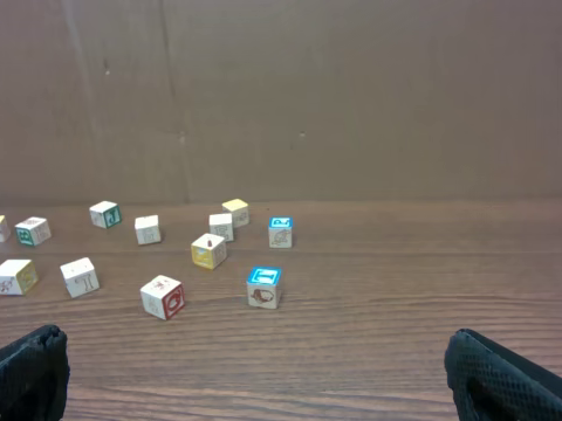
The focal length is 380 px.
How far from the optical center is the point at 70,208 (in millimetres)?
643

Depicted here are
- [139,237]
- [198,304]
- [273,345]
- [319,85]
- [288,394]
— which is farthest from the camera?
[319,85]

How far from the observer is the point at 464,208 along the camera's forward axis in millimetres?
594

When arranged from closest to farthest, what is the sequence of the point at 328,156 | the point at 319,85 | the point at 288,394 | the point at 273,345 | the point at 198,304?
the point at 288,394, the point at 273,345, the point at 198,304, the point at 319,85, the point at 328,156

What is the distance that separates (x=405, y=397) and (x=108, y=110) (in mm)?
562

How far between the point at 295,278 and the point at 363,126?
0.913ft

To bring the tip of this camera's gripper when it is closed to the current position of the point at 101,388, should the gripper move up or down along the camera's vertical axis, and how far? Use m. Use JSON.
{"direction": "down", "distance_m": 0.112}

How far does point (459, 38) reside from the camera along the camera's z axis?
1.735ft

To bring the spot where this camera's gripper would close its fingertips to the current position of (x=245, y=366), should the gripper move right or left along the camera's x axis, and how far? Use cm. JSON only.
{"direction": "left", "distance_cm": 2.7}

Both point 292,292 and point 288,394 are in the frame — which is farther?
point 292,292

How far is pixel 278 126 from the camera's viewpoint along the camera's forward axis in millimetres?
592

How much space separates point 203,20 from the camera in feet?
1.739

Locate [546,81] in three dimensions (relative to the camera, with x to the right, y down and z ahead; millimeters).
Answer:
(377, -184, 550)

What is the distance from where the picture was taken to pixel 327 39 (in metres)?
0.536

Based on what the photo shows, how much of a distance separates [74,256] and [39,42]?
1.086ft

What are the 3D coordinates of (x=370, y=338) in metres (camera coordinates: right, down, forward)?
(0.082, 0.117, 0.351)

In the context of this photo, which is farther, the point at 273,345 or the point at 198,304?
the point at 198,304

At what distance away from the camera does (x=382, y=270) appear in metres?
0.448

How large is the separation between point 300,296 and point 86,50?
1.566 feet

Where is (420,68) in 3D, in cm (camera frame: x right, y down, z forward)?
(20.0, -20.3, 54.8)

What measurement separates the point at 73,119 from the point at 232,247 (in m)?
0.348

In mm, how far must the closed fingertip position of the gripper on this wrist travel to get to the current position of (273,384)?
237

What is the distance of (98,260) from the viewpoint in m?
0.488

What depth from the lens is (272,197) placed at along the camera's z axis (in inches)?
25.27

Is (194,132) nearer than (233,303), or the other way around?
(233,303)

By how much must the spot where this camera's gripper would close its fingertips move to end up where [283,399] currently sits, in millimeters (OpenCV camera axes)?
(6, 112, 199)

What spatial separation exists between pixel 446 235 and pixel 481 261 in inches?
2.62
